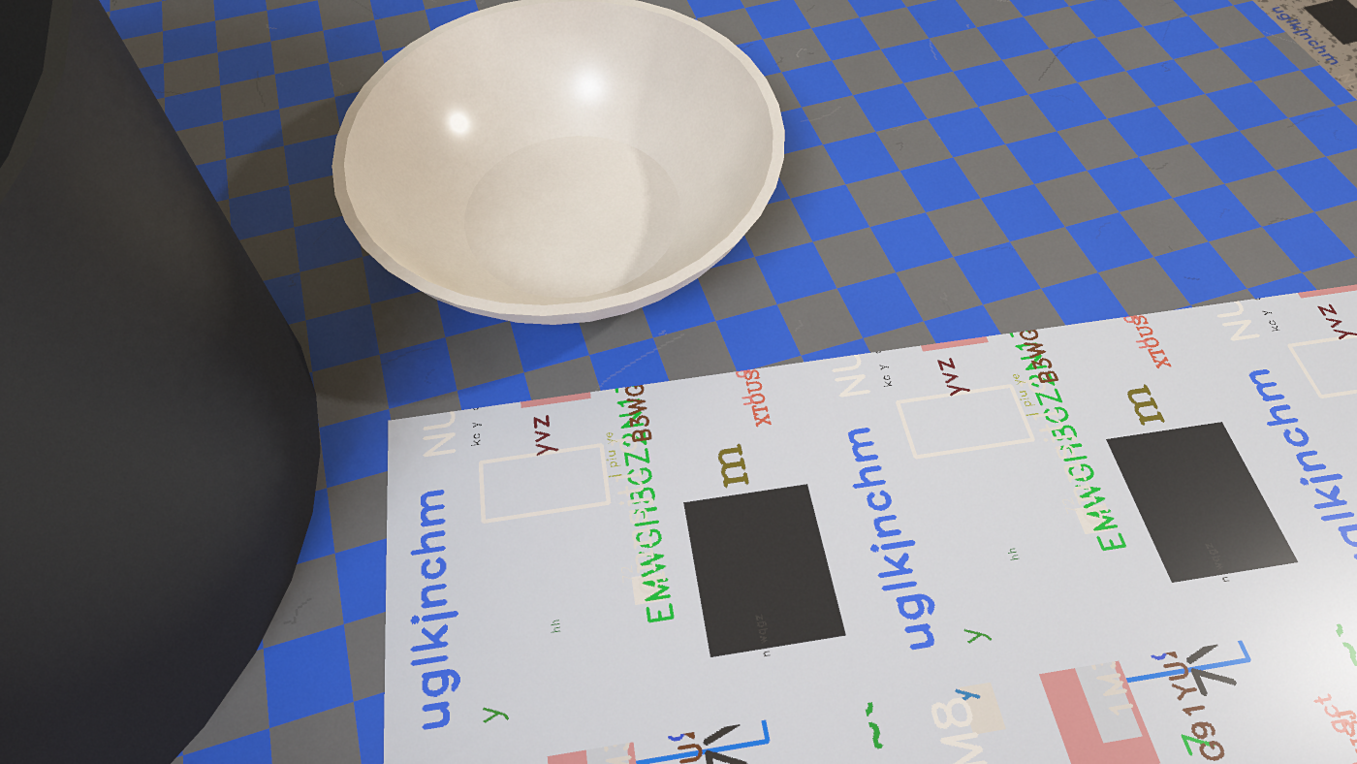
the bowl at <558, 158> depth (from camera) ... 276 mm
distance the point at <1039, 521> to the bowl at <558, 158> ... 167 mm
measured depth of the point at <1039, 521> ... 216 mm
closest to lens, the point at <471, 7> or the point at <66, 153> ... the point at <66, 153>
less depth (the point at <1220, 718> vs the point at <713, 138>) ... the point at <1220, 718>
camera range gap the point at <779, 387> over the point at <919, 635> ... 35 mm
